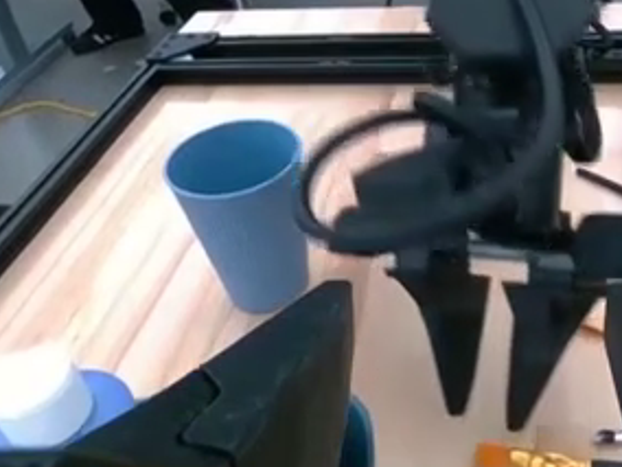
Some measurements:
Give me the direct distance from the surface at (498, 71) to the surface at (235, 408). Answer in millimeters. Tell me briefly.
I'd say 220 mm.
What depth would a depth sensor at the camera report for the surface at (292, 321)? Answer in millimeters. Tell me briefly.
That's 92 mm.
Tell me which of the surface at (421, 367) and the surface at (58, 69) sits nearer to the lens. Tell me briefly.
The surface at (421, 367) sits closer.
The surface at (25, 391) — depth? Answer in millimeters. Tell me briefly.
About 236 mm.
